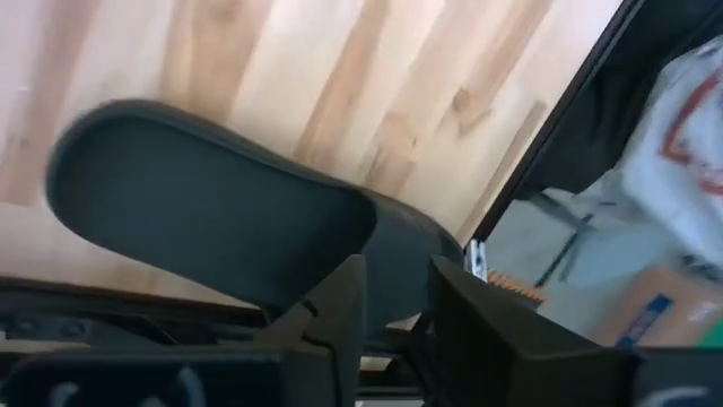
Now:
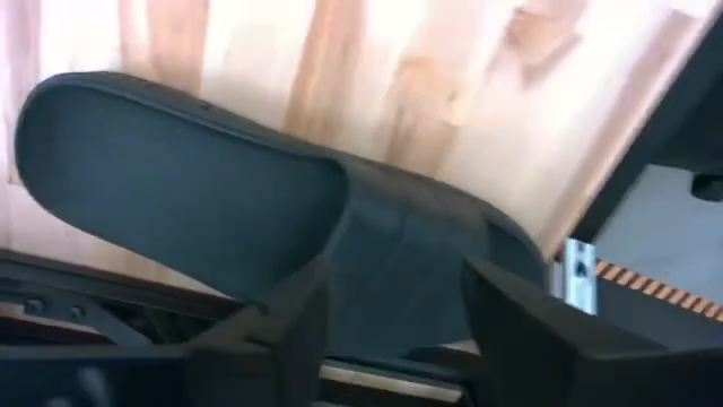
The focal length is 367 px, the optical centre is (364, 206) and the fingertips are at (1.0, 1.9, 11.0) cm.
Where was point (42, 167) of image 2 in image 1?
[79, 187]
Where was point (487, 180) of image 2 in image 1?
[428, 200]
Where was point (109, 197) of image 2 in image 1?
[139, 215]
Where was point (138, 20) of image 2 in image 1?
[183, 58]
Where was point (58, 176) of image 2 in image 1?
[93, 197]
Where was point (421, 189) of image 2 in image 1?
[405, 211]
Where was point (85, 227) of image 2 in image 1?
[107, 244]
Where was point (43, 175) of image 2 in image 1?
[78, 195]
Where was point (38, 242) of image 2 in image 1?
[19, 264]
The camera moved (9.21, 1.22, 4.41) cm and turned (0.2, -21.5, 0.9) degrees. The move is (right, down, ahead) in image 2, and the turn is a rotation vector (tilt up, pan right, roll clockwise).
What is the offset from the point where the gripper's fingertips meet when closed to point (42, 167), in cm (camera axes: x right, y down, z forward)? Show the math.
Match in image 1: (79, 187)
Lens distortion: small
With the camera's turn undone = (79, 187) rotated by (-0.2, 21.5, -0.9) degrees = (256, 194)
Shift in x = 256 − 42 = 214 px
Pixels from centre = 256 − 364 = -108 px
Depth = (focal length × move right − pixels from centre × move ahead) / shift = (367 × 9.21 − (-108) × 4.41) / 214 = (3380.07 − (-476.28)) / 214 = 3856.35 / 214 = 18.0 cm
Right of the camera ≈ -16.0 cm
Down from the camera ≈ -1.9 cm
From the fingertips = (right, down, depth) − fingertips = (-16.0, -1.9, 18.0) − (1.0, 1.9, 11.0) = (-17.0, -3.8, 7.0) cm
Is that point where the fingertips would close? no
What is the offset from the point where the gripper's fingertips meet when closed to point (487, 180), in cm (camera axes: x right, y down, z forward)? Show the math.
Match in image 1: (428, 200)
Lens distortion: small
With the camera's turn undone = (428, 200) rotated by (-0.2, 21.5, -0.9) degrees = (588, 198)
Shift in x = 588 − 487 = 101 px
Pixels from centre = 588 − 364 = 224 px
Depth = (focal length × move right − pixels from centre × move ahead) / shift = (367 × 9.21 − 224 × 4.41) / 101 = (3380.07 − 987.84) / 101 = 2392.23 / 101 = 23.7 cm
Right of the camera = (x − centre x) × depth / focal length = (487 − 364) × 23.7 / 367 = 7.9 cm
Down from the camera = (y − centre y) × depth / focal length = (180 − 206) × 23.7 / 367 = -1.7 cm
From the fingertips = (right, down, depth) − fingertips = (7.9, -1.7, 23.7) − (1.0, 1.9, 11.0) = (6.9, -3.6, 12.7) cm
Is that point where the fingertips would close? no
